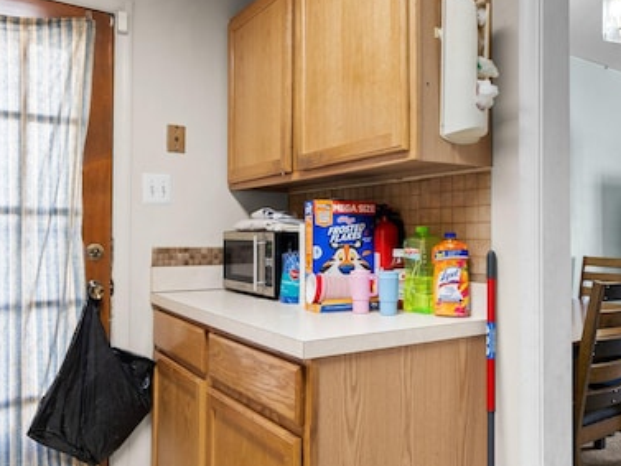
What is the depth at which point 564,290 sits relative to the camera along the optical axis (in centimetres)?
145

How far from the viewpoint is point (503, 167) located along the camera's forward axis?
150cm

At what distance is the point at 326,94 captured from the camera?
1.76 m

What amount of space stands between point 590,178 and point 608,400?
2761mm

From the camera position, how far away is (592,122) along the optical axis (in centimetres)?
429

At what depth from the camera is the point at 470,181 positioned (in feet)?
5.37

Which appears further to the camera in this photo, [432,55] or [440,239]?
[440,239]

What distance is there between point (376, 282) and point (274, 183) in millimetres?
641

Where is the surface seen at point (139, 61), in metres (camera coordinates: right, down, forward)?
(-0.67, -0.68, 2.27)

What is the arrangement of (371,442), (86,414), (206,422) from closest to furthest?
(371,442) < (206,422) < (86,414)

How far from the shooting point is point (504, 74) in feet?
4.91

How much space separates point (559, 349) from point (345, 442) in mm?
646

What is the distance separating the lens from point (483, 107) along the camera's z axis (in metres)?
1.43

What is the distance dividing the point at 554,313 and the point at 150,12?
75.1 inches

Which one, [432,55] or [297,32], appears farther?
[297,32]

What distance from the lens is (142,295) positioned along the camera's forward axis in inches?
88.3

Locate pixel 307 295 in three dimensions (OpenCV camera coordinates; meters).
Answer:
(-0.01, 0.21, 1.79)

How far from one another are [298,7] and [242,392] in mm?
1284

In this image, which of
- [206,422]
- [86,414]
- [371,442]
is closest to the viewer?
[371,442]

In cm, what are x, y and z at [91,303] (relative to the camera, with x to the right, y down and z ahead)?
(-82, 27, 211)

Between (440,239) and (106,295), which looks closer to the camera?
(440,239)

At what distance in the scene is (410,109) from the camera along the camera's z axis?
144 centimetres

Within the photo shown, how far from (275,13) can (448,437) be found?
5.14ft
